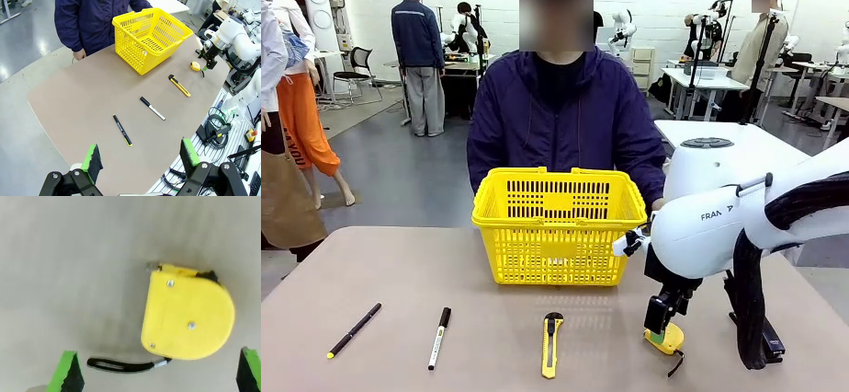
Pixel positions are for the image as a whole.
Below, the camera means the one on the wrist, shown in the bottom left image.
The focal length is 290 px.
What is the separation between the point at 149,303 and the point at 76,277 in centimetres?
5.4

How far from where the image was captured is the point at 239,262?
180 millimetres

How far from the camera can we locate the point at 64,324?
0.21m

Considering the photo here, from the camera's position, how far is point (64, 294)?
20.2 centimetres

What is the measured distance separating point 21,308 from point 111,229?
93 millimetres

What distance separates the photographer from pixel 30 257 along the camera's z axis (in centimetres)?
19.2

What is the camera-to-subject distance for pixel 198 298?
171 millimetres

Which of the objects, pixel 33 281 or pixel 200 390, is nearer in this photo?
pixel 33 281

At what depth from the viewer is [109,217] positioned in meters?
0.17

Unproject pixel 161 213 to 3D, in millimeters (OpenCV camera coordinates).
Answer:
(19, -49, 171)

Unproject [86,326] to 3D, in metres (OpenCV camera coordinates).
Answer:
(-0.032, 0.024, 0.211)

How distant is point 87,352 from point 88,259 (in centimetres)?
7.6

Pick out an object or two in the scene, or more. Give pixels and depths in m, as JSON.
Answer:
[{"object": "tape measure", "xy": [188, 311], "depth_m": 0.174}]

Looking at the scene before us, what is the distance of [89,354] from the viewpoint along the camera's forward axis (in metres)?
0.22

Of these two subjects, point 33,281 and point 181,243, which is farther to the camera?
point 33,281

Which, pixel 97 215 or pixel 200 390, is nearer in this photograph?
pixel 97 215

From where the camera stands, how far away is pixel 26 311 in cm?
21.1

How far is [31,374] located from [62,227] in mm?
135
